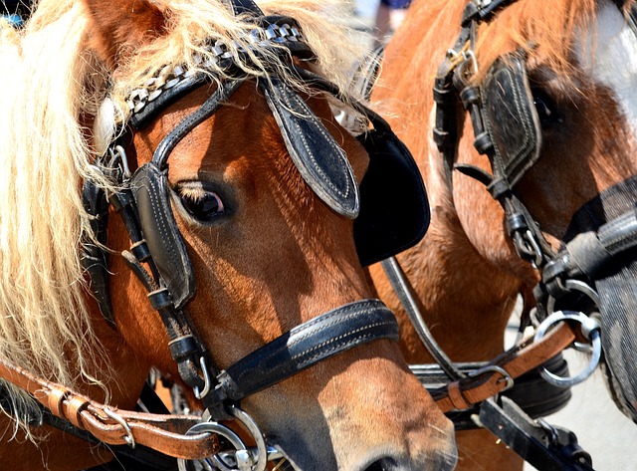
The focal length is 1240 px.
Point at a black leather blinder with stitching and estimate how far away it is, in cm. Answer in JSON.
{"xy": [162, 231], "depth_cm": 102.5}
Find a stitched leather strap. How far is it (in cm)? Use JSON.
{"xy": [308, 348], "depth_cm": 101.9}
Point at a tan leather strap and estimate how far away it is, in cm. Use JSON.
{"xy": [507, 365], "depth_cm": 138.4}
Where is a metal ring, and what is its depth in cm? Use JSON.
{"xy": [587, 333], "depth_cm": 129.4}
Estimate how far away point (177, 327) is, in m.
1.048
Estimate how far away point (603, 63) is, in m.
1.265
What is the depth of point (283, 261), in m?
1.038
